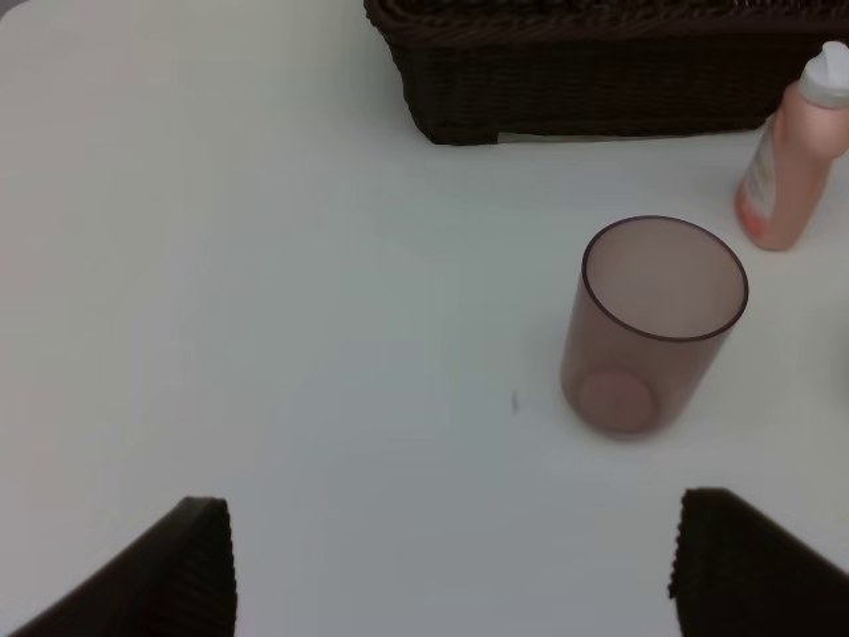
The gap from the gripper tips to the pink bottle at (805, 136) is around thirty-seven centimetres.
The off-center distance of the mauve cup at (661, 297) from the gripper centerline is eleven centimetres to the right.
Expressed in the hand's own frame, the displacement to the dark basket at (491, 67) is three centimetres to the right, three centimetres up and thirty-nine centimetres forward.
